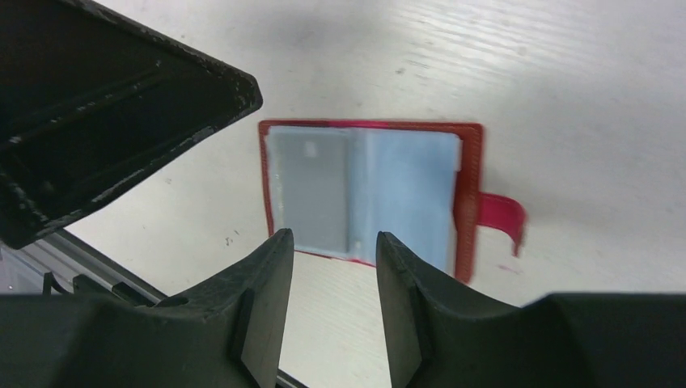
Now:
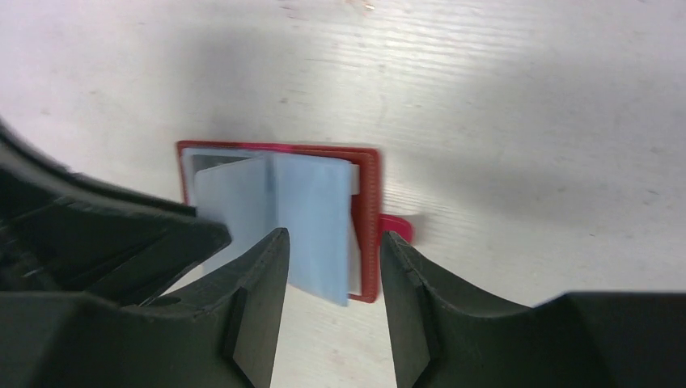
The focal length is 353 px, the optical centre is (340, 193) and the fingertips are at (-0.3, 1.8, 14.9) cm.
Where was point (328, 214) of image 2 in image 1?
[425, 190]
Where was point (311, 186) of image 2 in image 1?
[406, 162]
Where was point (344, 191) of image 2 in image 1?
[445, 167]
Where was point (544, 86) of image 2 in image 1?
out of view
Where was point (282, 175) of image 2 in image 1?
[374, 151]
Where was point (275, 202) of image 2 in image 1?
[366, 178]
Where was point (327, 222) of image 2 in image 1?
[422, 195]
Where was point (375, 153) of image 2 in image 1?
[480, 127]
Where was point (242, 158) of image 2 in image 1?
[331, 136]
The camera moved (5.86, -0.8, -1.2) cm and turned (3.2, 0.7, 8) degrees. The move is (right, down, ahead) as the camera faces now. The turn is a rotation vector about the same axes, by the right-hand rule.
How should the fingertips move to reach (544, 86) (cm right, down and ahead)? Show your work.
Match in image 1: out of view, so can't triangulate
Estimated depth ≈ 17.2 cm
Right of the camera ≈ 10.1 cm
Down from the camera ≈ -5.3 cm
From the fingertips = (right, down, depth) - fingertips = (10.1, -5.3, 17.2) - (-0.3, 1.8, 14.9) = (10.4, -7.1, 2.3) cm
Between the fingers? no
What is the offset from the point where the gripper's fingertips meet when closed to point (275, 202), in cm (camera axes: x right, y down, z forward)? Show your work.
Match in image 1: (366, 178)
Lens distortion: small
Without the rotation = (366, 178) rotated by (-3.2, -0.7, -8) degrees = (361, 194)
Parallax in x = 361 - 275 = 86 px
Pixels from centre = 361 - 340 = 21 px
Depth = (focal length × move right - pixels from centre × move ahead) / parallax = (353 × 5.86 - 21 × (-1.2)) / 86 = (2068.58 - (-25.2)) / 86 = 2093.78 / 86 = 24.3 cm
Right of the camera = (x - centre x) × depth / focal length = (275 - 340) × 24.3 / 353 = -4.5 cm
Down from the camera = (y - centre y) × depth / focal length = (202 - 193) × 24.3 / 353 = 0.6 cm
From the fingertips = (right, down, depth) - fingertips = (-4.5, 0.6, 24.3) - (-0.3, 1.8, 14.9) = (-4.2, -1.2, 9.4) cm
Between the fingers? no
